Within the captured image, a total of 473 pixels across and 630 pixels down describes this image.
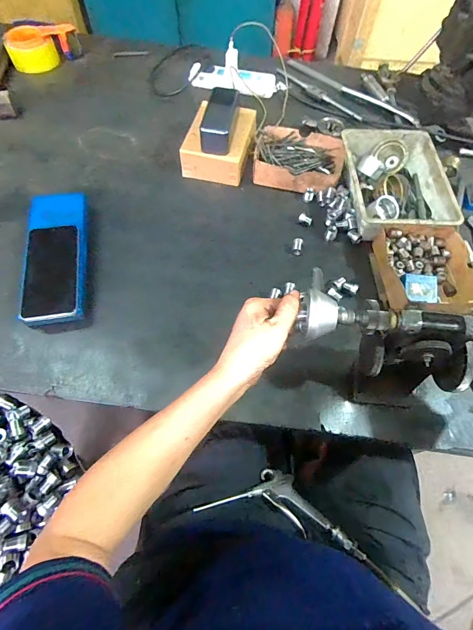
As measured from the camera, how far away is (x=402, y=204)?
0.638 metres

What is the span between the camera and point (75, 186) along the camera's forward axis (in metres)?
0.699

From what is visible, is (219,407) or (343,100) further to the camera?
(343,100)

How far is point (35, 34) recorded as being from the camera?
836mm

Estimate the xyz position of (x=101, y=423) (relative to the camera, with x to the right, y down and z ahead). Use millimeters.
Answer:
(-349, 279, 883)

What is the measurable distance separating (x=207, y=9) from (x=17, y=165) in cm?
177.9

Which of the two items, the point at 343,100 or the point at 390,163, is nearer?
the point at 390,163

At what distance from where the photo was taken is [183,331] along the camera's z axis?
1.684 ft

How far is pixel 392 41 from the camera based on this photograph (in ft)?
5.775

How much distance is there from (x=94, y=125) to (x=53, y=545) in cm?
78.9

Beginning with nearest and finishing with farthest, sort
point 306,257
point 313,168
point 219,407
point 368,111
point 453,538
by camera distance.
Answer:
point 219,407 < point 306,257 < point 313,168 < point 368,111 < point 453,538

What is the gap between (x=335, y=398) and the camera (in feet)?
1.592

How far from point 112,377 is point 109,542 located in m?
0.237

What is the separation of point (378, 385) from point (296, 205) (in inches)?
14.73

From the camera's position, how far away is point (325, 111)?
32.56 inches

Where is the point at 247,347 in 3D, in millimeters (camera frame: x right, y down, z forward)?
(11, 32, 330)

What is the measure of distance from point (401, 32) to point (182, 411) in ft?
7.457

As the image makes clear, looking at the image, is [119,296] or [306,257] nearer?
[119,296]

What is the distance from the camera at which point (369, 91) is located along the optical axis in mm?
855

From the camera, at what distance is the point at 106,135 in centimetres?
74.0

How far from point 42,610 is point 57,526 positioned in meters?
0.083

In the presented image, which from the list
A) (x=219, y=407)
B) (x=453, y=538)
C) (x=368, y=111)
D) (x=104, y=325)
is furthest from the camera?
(x=453, y=538)

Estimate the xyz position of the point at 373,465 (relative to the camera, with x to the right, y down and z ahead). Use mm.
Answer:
(220, 240, 543)
